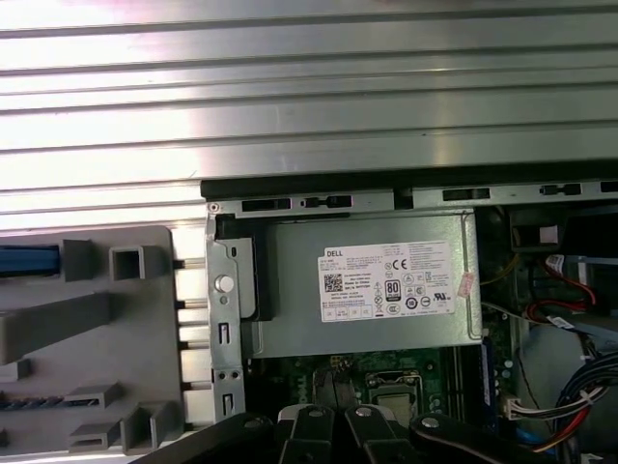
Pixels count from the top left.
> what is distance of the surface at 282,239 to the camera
218mm.
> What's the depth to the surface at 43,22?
378mm.
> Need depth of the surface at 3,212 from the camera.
374mm.
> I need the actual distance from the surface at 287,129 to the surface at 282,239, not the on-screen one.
195mm.
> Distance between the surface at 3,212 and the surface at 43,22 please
193mm.
